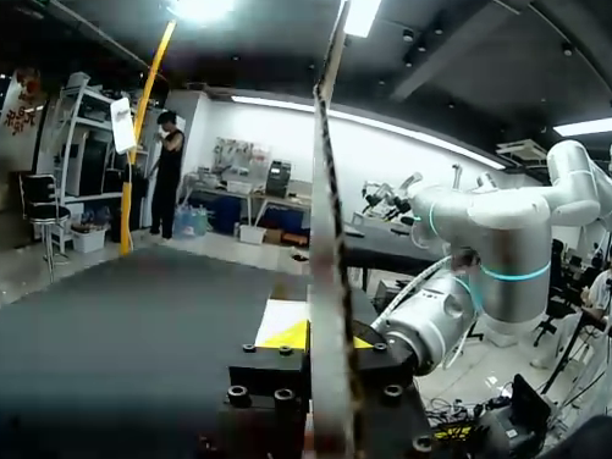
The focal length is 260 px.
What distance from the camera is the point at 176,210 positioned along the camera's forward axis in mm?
3464

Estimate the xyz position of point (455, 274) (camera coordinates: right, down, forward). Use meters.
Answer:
(0.219, 0.066, 0.332)

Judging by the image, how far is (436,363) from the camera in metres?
0.250

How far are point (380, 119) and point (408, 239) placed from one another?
3.232 m

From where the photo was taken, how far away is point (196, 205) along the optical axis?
4346mm

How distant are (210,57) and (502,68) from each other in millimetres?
4711

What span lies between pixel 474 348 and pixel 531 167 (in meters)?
4.753

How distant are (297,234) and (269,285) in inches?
150.14

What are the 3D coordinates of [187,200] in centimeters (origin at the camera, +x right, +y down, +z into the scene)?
(-215.9, -52.0, 433.8)

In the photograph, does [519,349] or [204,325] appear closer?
[204,325]

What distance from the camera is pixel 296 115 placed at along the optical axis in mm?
4702

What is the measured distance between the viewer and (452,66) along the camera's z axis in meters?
2.693

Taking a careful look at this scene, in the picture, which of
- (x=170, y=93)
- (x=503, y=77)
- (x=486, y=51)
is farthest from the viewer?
(x=170, y=93)

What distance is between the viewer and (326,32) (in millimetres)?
2746

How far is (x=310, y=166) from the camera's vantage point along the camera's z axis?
15.748 feet

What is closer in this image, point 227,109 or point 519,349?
point 519,349

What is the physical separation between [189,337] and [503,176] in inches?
275.13

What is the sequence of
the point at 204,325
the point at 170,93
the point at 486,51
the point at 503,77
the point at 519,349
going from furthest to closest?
the point at 170,93
the point at 503,77
the point at 486,51
the point at 519,349
the point at 204,325

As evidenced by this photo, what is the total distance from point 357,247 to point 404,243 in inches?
23.82

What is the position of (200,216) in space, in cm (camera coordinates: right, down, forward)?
(-156.2, -19.0, 361.7)

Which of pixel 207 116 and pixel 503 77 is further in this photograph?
pixel 207 116

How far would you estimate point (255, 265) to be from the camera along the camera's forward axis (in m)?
3.041

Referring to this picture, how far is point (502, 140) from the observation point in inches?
159.50
